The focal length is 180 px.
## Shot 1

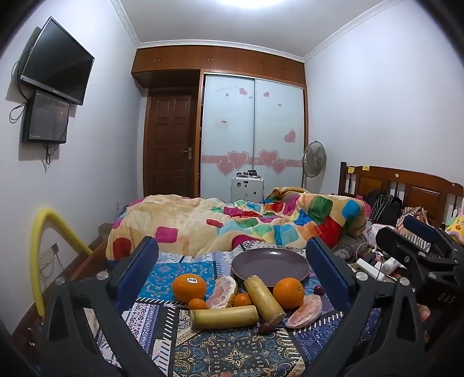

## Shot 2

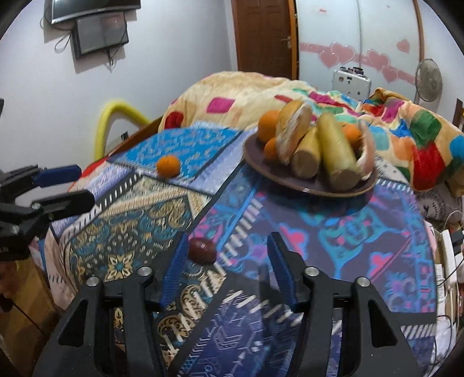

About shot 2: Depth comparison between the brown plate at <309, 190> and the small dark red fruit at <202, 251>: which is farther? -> brown plate
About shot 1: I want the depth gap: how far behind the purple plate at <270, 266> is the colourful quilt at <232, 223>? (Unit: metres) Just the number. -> 0.325
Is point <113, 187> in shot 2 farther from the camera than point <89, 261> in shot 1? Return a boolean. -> False
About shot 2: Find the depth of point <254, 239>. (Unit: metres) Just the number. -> 0.153
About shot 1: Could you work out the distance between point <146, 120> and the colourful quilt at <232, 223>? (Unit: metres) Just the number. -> 2.612
